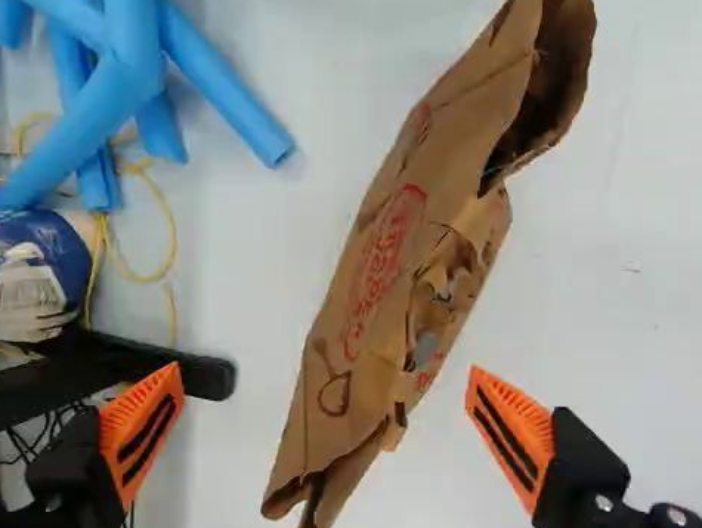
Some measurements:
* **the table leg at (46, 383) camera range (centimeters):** 43.7
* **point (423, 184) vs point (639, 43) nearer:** point (423, 184)
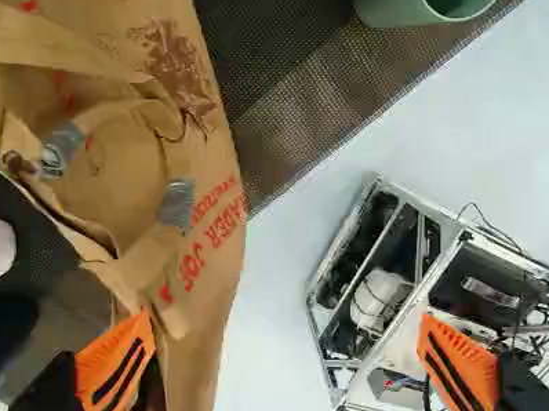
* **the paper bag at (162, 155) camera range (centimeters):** 31.5
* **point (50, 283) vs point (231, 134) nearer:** point (231, 134)
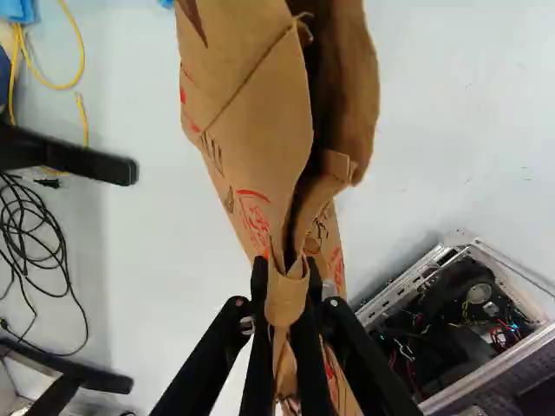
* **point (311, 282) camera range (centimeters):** 14.5
